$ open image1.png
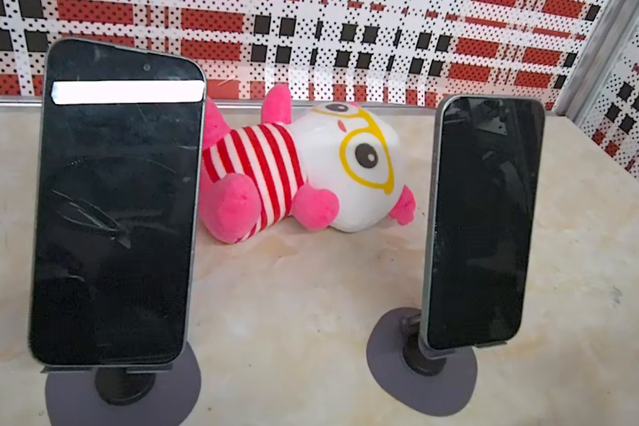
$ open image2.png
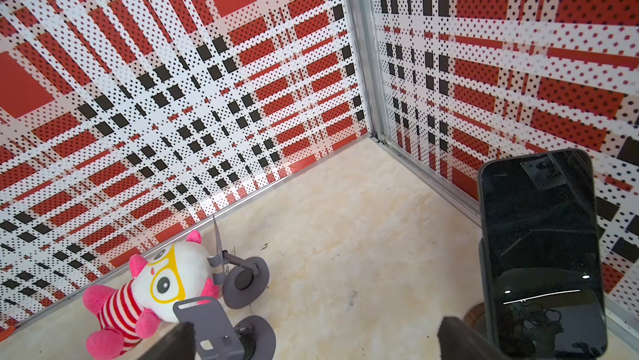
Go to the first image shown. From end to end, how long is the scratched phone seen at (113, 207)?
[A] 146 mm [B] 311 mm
A
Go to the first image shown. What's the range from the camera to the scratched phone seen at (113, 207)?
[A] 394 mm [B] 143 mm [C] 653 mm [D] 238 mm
D
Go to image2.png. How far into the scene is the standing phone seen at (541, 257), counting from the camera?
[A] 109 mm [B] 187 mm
B
